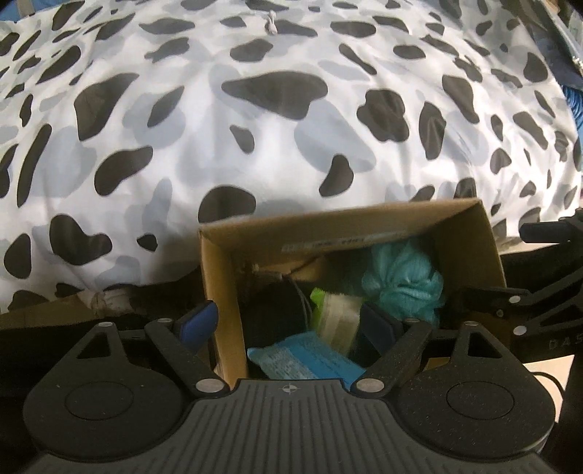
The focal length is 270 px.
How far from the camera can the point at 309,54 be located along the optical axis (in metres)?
0.27

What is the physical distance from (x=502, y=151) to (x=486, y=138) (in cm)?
4.2

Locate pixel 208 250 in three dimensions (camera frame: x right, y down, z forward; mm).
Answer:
(-58, 5, 189)

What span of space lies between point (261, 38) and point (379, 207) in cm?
27.0

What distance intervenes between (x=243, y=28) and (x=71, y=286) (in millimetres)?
398

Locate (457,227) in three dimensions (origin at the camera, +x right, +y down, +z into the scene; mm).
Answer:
(184, -17, 255)

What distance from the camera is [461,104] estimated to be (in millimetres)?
281

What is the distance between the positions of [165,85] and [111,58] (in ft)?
0.39

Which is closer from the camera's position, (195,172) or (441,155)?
(195,172)

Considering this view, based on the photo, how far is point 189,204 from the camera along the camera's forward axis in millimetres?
220

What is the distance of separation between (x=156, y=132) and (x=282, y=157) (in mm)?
119

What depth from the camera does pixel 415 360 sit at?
7.3 cm

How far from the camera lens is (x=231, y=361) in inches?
7.25

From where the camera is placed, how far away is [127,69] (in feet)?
0.74

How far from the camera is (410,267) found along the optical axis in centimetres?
26.4

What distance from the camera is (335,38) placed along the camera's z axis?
29.2 centimetres

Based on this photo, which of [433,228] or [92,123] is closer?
[92,123]

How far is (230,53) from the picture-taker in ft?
0.84

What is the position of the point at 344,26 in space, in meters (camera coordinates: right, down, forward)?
(0.083, -0.325, 0.304)

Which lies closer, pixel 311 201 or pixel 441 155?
pixel 311 201

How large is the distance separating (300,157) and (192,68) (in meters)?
0.16
